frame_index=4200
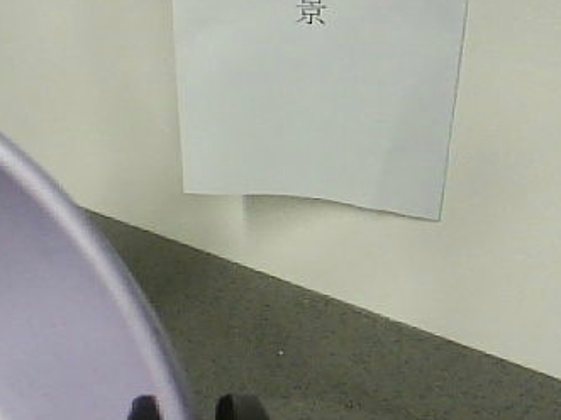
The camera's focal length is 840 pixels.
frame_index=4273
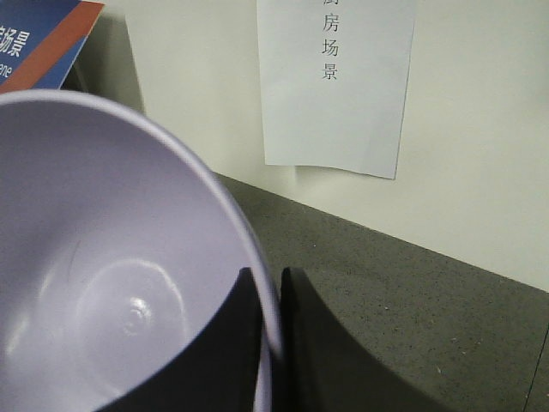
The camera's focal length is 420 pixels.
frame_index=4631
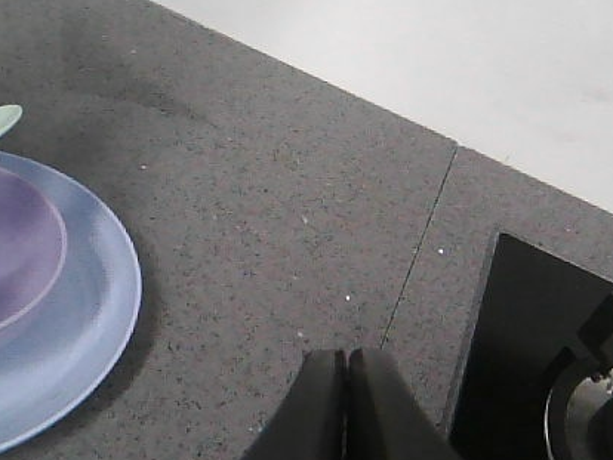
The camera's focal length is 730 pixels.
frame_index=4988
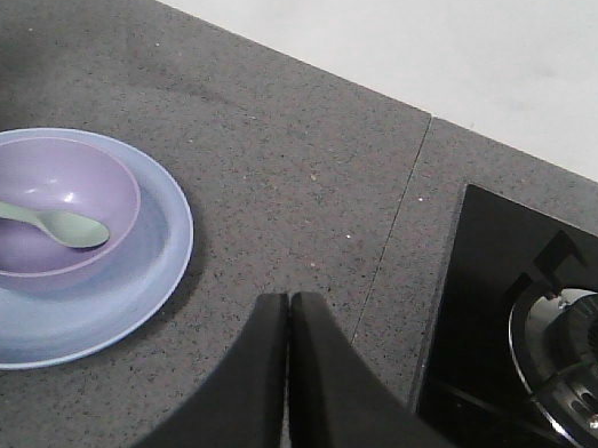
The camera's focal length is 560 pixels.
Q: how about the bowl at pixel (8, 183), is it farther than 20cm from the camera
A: yes
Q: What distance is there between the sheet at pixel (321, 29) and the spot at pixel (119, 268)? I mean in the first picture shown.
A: Best guess: 50.6cm.
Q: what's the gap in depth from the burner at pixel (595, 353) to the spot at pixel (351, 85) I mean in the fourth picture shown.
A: The spot at pixel (351, 85) sits 23.2cm further back.
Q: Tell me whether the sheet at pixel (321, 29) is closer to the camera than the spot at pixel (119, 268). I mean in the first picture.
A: no
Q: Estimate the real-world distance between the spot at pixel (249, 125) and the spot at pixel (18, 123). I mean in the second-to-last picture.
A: Looks like 17.4cm.
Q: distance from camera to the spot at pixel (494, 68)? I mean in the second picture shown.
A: 47.9cm.
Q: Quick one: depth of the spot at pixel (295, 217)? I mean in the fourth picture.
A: I'd estimate 51.3cm.
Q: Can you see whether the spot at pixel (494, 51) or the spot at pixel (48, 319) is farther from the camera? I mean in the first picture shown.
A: I think the spot at pixel (494, 51).
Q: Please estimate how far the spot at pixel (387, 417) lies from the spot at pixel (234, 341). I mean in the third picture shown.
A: My estimate is 37.8cm.
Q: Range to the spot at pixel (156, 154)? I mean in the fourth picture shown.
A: Looks like 52.8cm.
